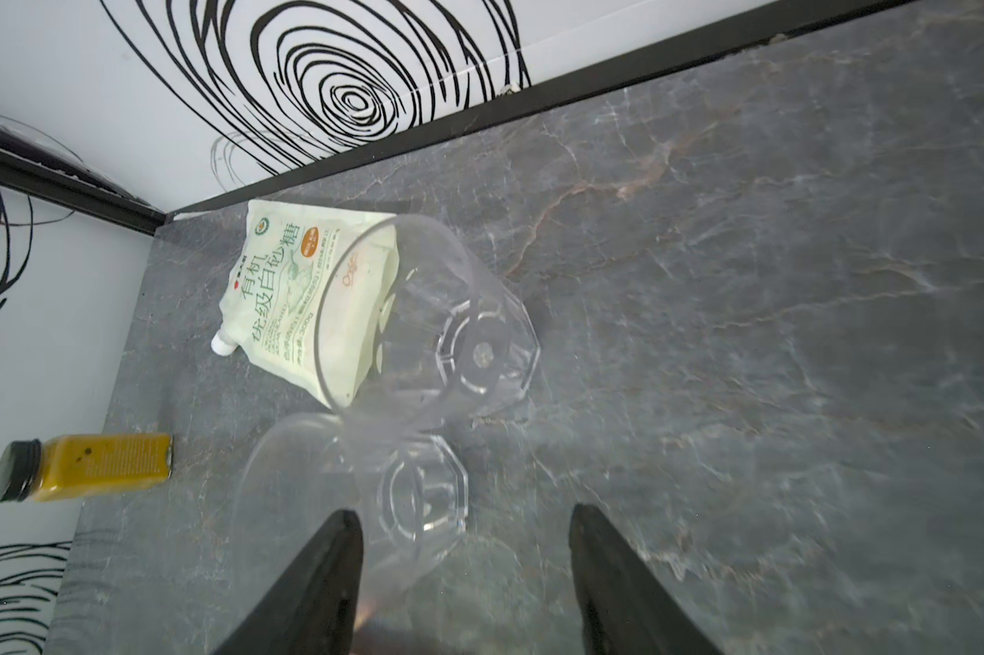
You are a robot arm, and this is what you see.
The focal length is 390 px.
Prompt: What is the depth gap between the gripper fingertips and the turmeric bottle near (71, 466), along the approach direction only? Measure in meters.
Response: 0.171 m forward.

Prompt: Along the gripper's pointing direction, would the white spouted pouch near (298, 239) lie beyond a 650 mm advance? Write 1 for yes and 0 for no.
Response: 0

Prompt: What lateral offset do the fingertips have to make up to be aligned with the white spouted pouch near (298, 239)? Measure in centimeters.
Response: Something like 14.0 cm left.

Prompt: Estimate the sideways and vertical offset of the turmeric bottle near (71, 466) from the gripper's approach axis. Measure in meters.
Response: It's 0.315 m left and 0.168 m down.

